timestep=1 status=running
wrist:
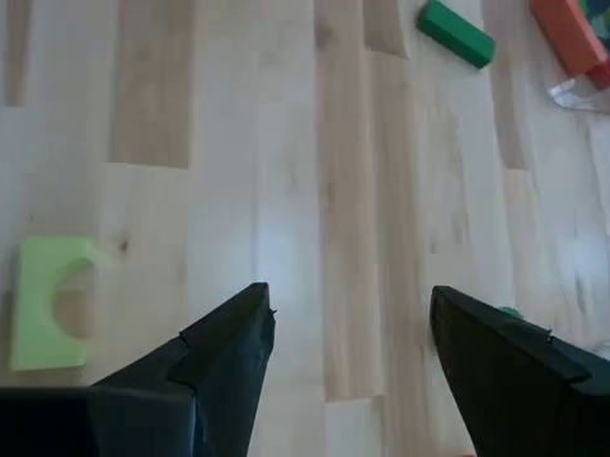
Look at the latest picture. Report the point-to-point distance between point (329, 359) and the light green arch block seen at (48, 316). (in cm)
15.9
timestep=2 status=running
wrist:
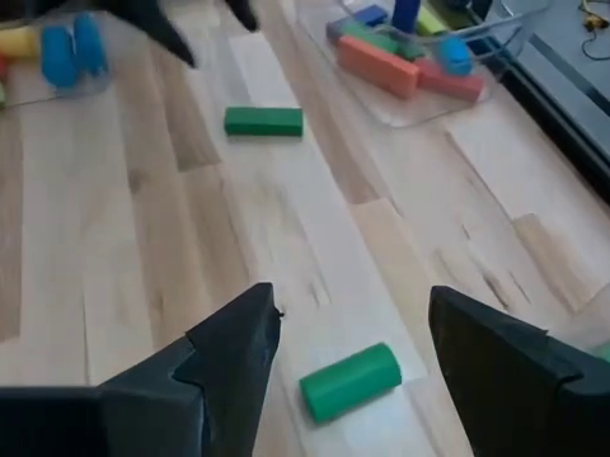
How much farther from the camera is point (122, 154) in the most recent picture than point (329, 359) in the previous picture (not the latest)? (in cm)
12.0
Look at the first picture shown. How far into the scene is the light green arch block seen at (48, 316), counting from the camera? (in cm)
19.1
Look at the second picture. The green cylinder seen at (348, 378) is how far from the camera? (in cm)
25.4
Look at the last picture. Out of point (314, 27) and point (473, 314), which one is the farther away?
point (314, 27)
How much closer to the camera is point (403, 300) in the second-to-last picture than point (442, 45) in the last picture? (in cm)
14.8
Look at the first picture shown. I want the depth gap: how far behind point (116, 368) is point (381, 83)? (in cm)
10.4
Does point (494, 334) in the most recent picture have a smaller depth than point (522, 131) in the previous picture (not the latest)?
yes
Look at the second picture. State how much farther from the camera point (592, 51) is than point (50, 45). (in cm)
154.6
